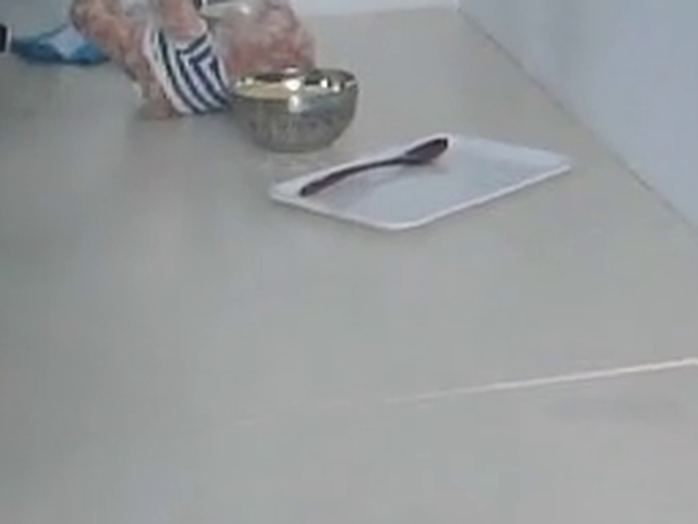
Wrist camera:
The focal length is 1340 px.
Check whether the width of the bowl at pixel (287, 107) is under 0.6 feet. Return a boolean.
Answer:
True
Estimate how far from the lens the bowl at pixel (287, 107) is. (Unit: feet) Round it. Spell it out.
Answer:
Four feet.
